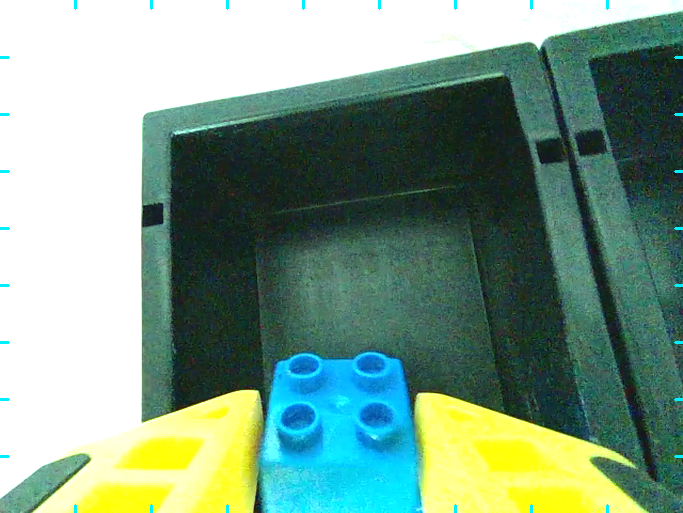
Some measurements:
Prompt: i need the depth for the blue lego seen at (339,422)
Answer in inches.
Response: Roughly 3.3 inches.

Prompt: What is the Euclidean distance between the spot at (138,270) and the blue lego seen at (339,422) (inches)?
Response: Around 6.3 inches, point to point.

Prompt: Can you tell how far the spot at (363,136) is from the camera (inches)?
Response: About 5.5 inches.

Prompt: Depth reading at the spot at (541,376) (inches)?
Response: It's roughly 4.8 inches from the lens.

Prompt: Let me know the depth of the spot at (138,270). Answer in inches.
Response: About 8.1 inches.

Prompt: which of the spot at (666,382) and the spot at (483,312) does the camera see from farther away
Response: Probably the spot at (483,312).

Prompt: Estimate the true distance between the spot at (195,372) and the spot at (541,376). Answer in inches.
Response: About 4.0 inches apart.

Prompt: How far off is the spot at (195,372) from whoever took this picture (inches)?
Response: It's about 4.9 inches away.

